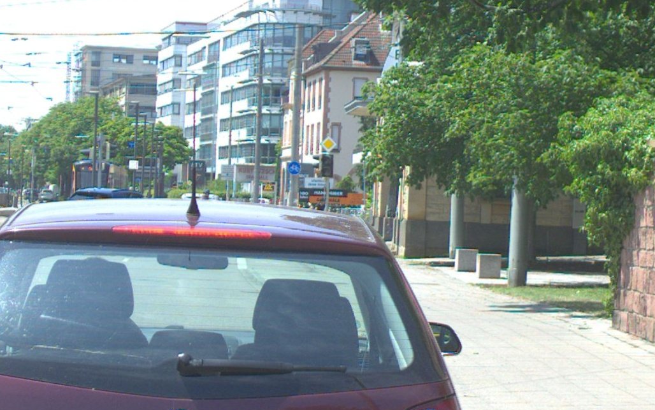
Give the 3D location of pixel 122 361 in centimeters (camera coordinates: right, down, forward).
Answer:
(-54, 41, 574)

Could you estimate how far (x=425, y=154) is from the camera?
52.8 m

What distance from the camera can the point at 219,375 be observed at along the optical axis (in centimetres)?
570

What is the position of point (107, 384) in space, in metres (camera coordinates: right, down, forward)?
(-0.56, 0.46, 5.58)

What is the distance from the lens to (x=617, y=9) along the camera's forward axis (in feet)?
110

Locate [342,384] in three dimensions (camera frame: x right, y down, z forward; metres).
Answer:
(0.04, 0.48, 5.86)

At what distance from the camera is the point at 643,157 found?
22515 millimetres

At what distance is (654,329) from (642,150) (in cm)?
183

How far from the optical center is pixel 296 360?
579 centimetres

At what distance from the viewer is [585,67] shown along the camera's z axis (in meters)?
38.7

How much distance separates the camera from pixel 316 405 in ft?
17.6

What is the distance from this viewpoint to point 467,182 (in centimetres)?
5487

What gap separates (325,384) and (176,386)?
645mm

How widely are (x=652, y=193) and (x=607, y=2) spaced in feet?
37.1

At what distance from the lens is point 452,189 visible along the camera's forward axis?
59.6 meters

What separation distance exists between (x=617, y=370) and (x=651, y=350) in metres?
2.04
